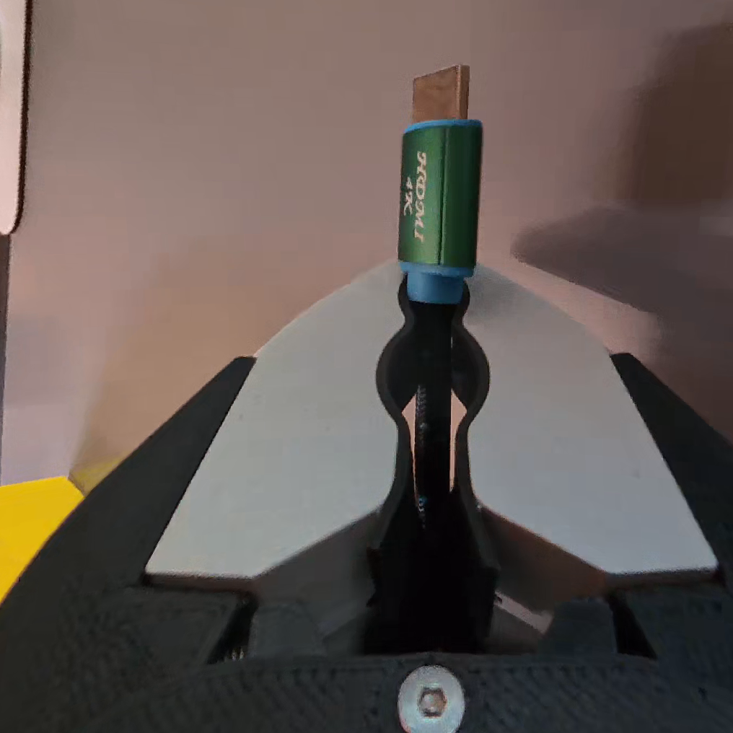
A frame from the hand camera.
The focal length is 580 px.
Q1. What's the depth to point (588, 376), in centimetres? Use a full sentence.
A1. Point (588, 376) sits 8.7 cm from the camera.

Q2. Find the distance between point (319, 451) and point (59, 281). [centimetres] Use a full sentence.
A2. A straight line from point (319, 451) to point (59, 281) would be 35.7 cm long.

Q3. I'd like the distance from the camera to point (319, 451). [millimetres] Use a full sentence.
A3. In camera coordinates, point (319, 451) has a depth of 81 mm.

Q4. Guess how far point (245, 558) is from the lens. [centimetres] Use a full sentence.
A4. The range from the camera to point (245, 558) is 7.0 cm.

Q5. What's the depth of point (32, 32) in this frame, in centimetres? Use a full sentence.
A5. In camera coordinates, point (32, 32) has a depth of 37.4 cm.

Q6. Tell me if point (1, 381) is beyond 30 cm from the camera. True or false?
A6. True

